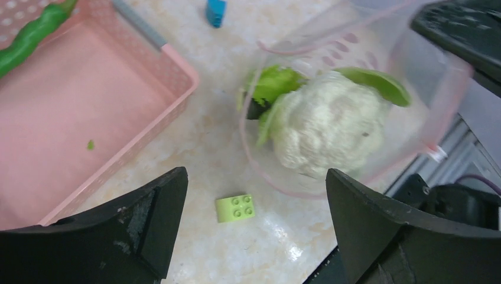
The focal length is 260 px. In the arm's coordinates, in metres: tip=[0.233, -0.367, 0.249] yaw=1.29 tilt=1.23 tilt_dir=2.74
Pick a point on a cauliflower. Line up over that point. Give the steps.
Cauliflower: at (329, 115)
Where the gripper would land: (203, 208)
Gap right in the image ≈ 0.073 m
Gap up in the image ≈ 0.060 m
Image right, in the arm's axes = (cos(yaw), sin(yaw)) = (cos(1.29), sin(1.29)) = (0.277, 0.961)
Image up, in the arm's axes = (-sin(yaw), cos(yaw)) = (-0.961, 0.277)
Move = gap right × image right + gap up × image up = 0.073 × (0.277, 0.961) + 0.060 × (-0.961, 0.277) = (-0.037, 0.087) m
Target = tip + move = (0.233, -0.367) + (-0.037, 0.087) = (0.196, -0.280) m
Length of the move = √((-0.037)² + 0.087²) = 0.095 m
Lined up already (within 0.02 m)? 0.095 ≥ 0.02, so no
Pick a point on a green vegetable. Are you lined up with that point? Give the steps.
Green vegetable: at (373, 78)
Where the gripper would land: (203, 208)
Gap right in the image ≈ 0.104 m
Gap up in the image ≈ 0.088 m
Image right, in the arm's axes = (cos(yaw), sin(yaw)) = (cos(1.29), sin(1.29)) = (0.277, 0.961)
Image up, in the arm's axes = (-sin(yaw), cos(yaw)) = (-0.961, 0.277)
Move = gap right × image right + gap up × image up = 0.104 × (0.277, 0.961) + 0.088 × (-0.961, 0.277) = (-0.056, 0.124) m
Target = tip + move = (0.233, -0.367) + (-0.056, 0.124) = (0.177, -0.243) m
Length of the move = √((-0.056)² + 0.124²) = 0.136 m
Lined up (within 0.02 m)? 0.136 ≥ 0.02, so no
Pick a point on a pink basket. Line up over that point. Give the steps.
Pink basket: at (100, 89)
Where the gripper would land: (203, 208)
Gap right in the image ≈ -0.154 m
Gap up in the image ≈ 0.153 m
Image right, in the arm's axes = (cos(yaw), sin(yaw)) = (cos(1.29), sin(1.29)) = (0.277, 0.961)
Image up, in the arm's axes = (-sin(yaw), cos(yaw)) = (-0.961, 0.277)
Move = gap right × image right + gap up × image up = -0.154 × (0.277, 0.961) + 0.153 × (-0.961, 0.277) = (-0.190, -0.106) m
Target = tip + move = (0.233, -0.367) + (-0.190, -0.106) = (0.043, -0.473) m
Length of the move = √((-0.190)² + (-0.106)²) = 0.218 m
Lined up already (within 0.02 m)? 0.218 ≥ 0.02, so no
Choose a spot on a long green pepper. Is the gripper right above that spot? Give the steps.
Long green pepper: at (56, 13)
Where the gripper would land: (203, 208)
Gap right in the image ≈ -0.196 m
Gap up in the image ≈ 0.209 m
Image right, in the arm's axes = (cos(yaw), sin(yaw)) = (cos(1.29), sin(1.29)) = (0.277, 0.961)
Image up, in the arm's axes = (-sin(yaw), cos(yaw)) = (-0.961, 0.277)
Move = gap right × image right + gap up × image up = -0.196 × (0.277, 0.961) + 0.209 × (-0.961, 0.277) = (-0.255, -0.130) m
Target = tip + move = (0.233, -0.367) + (-0.255, -0.130) = (-0.022, -0.497) m
Length of the move = √((-0.255)² + (-0.130)²) = 0.286 m
Lined up (within 0.02 m)? 0.286 ≥ 0.02, so no
